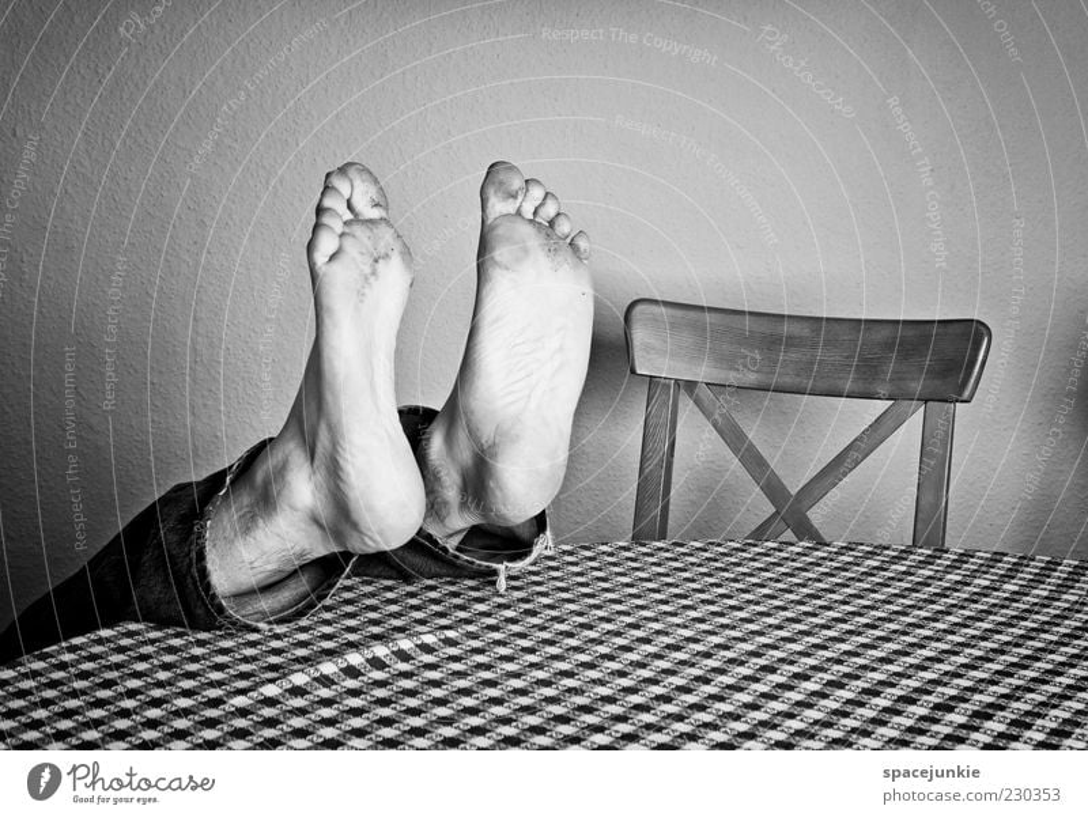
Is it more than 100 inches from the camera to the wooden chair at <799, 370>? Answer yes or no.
No
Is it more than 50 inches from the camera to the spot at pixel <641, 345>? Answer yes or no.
Yes
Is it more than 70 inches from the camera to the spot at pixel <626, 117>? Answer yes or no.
Yes
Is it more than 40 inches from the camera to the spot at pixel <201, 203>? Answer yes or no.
Yes
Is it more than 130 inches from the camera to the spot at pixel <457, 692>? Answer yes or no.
No
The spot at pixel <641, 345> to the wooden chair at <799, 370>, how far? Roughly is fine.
Approximately 0.19 metres
